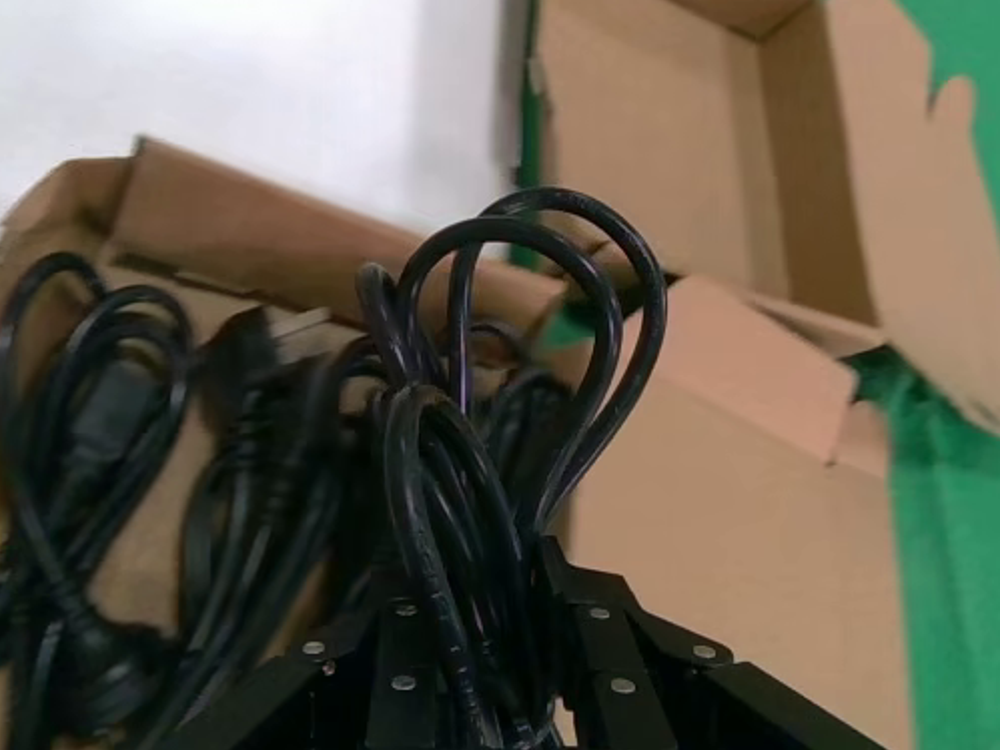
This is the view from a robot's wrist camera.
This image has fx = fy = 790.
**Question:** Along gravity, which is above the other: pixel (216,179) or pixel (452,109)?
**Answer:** pixel (216,179)

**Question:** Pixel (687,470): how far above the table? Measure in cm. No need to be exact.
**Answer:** 3

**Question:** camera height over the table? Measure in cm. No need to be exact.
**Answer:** 31

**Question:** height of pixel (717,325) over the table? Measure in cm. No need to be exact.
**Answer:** 5

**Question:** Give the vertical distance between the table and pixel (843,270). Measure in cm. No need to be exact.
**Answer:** 4

